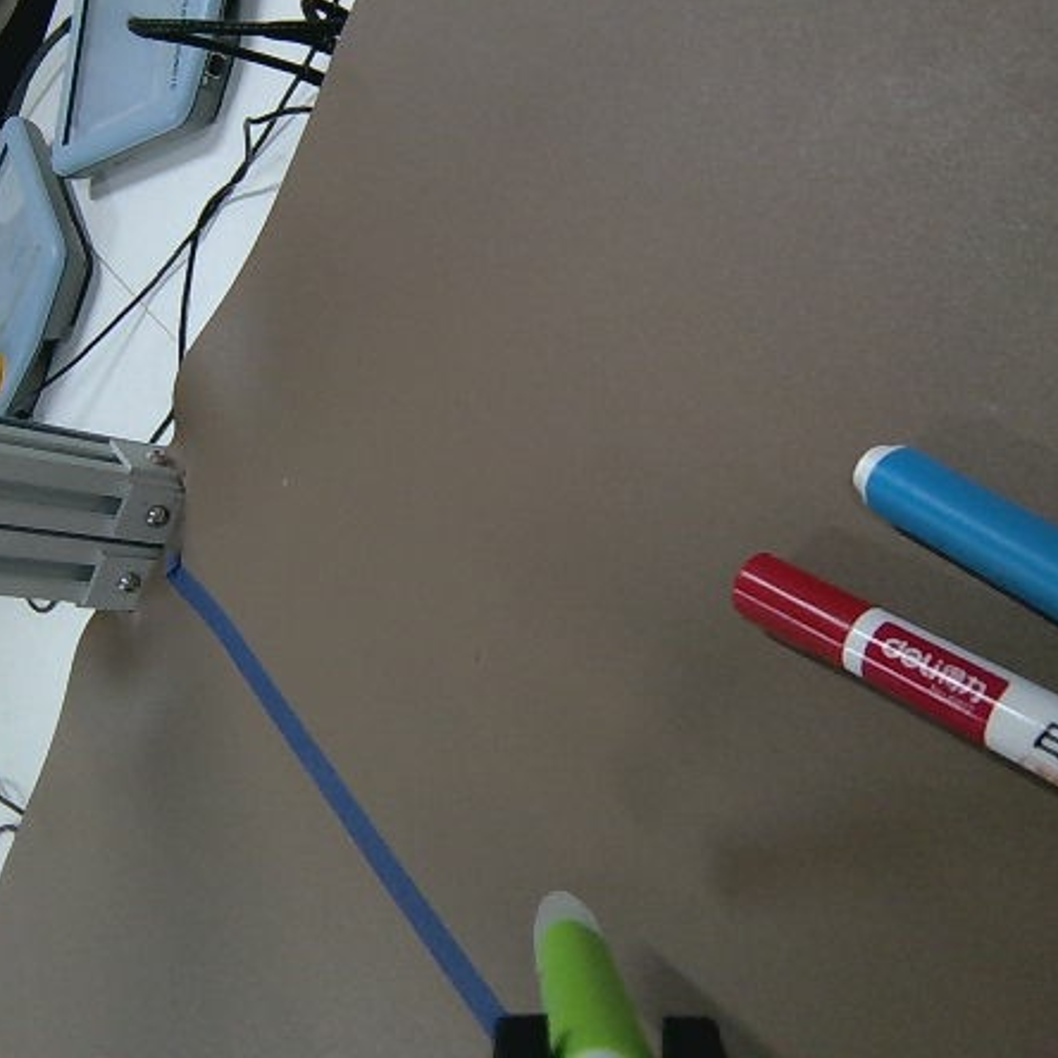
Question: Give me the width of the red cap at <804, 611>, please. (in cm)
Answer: 1.6 centimetres.

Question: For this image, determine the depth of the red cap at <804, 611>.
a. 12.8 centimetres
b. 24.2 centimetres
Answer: b

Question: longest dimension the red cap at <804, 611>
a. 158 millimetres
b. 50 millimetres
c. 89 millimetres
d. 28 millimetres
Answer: d

